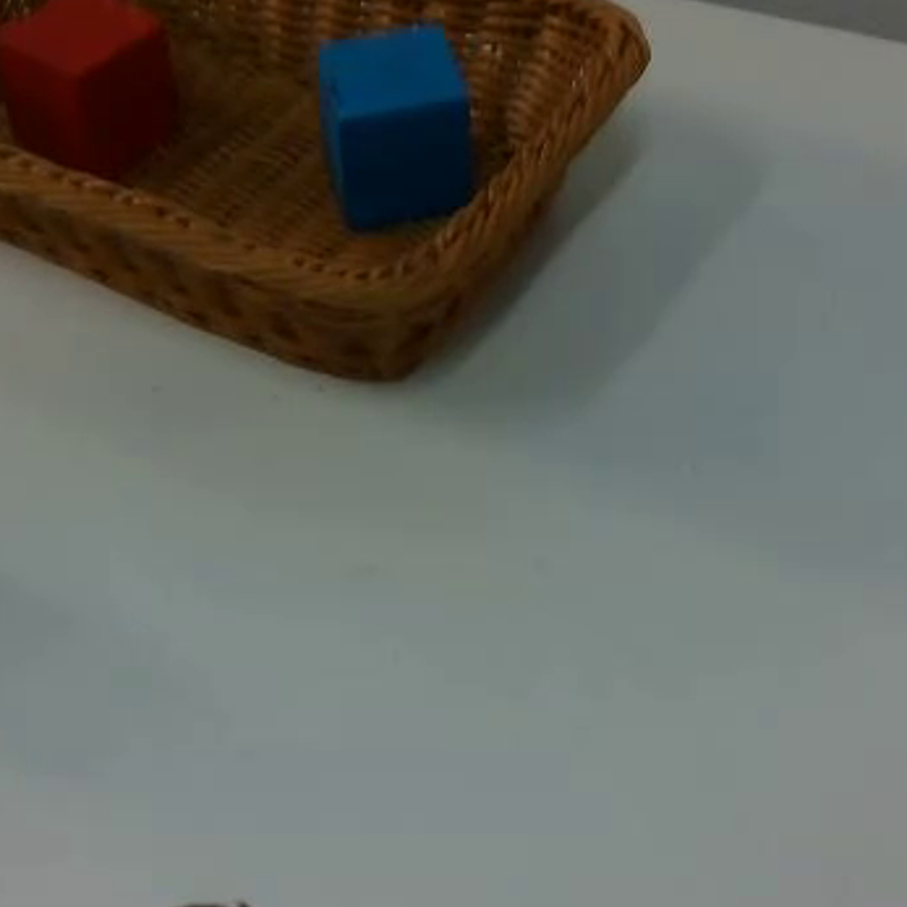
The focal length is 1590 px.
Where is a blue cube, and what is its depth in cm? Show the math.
Pixel: (390, 90)
Endpoints: (382, 35), (413, 218)
Apparent size = √((413 - 382)² + (218 - 35)²) = 186 px
Real size ≈ 6.8 cm
Depth = focal length × real size / apparent size = 1590 × 6.8 / 186 = 58.1 cm
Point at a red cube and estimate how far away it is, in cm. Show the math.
Pixel: (84, 64)
Endpoints: (7, 99), (171, 66)
Apparent size = √((171 - 7)² + (99 - 66)²) = 167 px
Real size ≈ 6.7 cm
Depth = focal length × real size / apparent size = 1590 × 6.7 / 167 = 63.8 cm
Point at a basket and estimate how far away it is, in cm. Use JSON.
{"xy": [223, 233], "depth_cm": 53.4}
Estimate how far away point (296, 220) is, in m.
0.621
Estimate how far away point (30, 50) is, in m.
0.615
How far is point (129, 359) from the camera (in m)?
0.590
